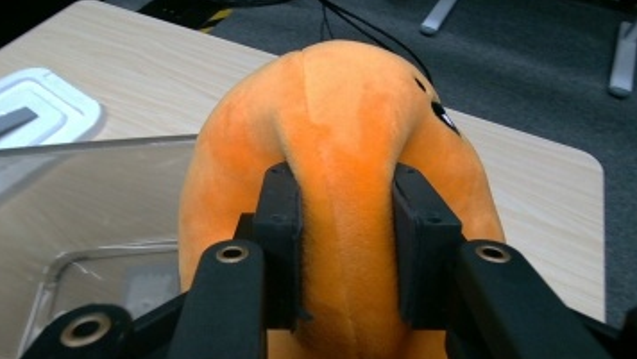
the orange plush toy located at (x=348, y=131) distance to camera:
9 centimeters
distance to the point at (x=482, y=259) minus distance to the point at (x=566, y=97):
-141 centimeters
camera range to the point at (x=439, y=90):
148 centimeters
